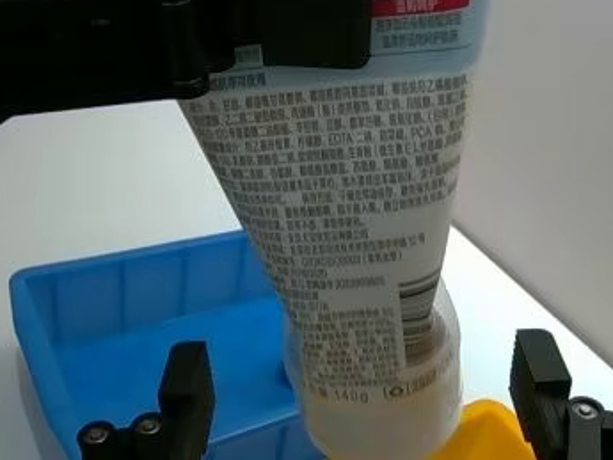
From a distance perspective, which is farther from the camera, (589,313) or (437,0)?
(589,313)

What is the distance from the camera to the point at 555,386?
0.150m

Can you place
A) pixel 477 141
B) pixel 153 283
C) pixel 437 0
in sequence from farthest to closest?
1. pixel 477 141
2. pixel 153 283
3. pixel 437 0

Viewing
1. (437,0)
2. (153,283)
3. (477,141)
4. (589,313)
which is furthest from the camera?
(477,141)

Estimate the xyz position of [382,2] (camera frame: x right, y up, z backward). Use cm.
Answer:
(1.4, 4.0, -12.6)

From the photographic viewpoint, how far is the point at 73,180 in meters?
0.696

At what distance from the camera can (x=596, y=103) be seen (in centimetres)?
55.7

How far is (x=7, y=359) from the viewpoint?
1.635ft

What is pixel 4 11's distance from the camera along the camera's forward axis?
0.381 ft

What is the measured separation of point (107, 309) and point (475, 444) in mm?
281

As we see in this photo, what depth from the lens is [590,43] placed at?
1.808 ft

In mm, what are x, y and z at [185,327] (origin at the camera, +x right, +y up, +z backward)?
(-95, -78, -551)

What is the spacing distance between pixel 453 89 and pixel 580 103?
19.04 inches

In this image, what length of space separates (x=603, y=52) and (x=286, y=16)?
0.489 metres

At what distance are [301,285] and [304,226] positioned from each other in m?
0.015

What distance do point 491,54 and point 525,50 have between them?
4.3 centimetres

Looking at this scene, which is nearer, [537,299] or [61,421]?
[61,421]

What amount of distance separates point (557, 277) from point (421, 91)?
1.788 feet

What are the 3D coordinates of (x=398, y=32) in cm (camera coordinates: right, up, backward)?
(1.7, 3.5, -12.8)

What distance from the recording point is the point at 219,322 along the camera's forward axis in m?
0.560

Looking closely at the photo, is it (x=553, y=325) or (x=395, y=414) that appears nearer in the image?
(x=395, y=414)

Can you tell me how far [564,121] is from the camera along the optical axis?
1.933 ft

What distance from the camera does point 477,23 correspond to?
0.130 meters
